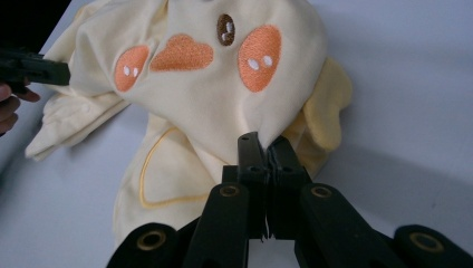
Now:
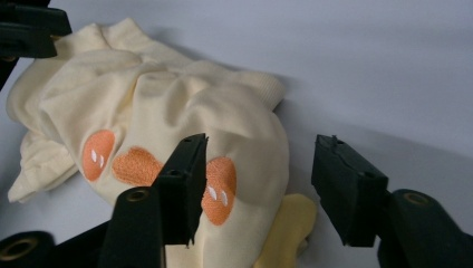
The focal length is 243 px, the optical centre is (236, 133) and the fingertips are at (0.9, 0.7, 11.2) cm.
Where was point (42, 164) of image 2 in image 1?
[63, 120]
